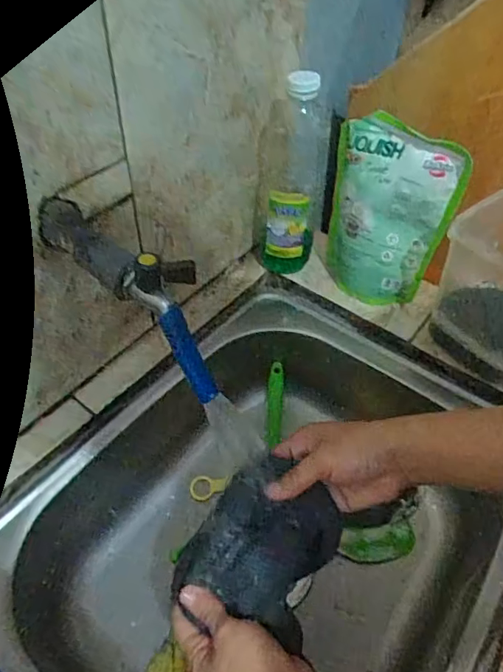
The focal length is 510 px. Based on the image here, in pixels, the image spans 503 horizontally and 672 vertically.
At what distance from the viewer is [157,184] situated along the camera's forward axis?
0.465 m

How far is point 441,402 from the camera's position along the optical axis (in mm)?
552

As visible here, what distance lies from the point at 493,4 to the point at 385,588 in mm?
611

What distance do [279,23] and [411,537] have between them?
21.91 inches

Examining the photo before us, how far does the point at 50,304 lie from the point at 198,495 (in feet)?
0.999

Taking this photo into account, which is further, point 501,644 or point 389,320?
point 389,320

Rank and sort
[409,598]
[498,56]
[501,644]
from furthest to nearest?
[498,56], [409,598], [501,644]

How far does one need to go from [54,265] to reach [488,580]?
472 mm

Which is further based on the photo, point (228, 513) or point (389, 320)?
point (389, 320)

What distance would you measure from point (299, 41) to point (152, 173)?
0.781 ft

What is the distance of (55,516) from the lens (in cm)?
54.1

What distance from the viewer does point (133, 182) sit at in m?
0.442

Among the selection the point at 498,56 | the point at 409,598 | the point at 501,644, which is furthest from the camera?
the point at 498,56

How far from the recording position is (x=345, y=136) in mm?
529

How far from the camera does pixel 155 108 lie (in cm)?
41.7

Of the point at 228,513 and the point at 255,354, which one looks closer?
the point at 228,513

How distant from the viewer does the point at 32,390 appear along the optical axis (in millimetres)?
470

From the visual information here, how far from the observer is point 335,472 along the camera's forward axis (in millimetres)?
396

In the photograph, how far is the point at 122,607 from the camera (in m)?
0.532

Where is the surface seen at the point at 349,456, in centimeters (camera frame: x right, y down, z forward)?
(7.6, 9.3, 39.2)

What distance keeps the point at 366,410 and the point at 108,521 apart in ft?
1.064

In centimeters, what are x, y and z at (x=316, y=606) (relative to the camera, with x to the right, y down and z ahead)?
(7.0, 28.9, 54.2)

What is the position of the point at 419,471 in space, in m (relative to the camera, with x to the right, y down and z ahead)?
(0.127, 0.103, 0.384)
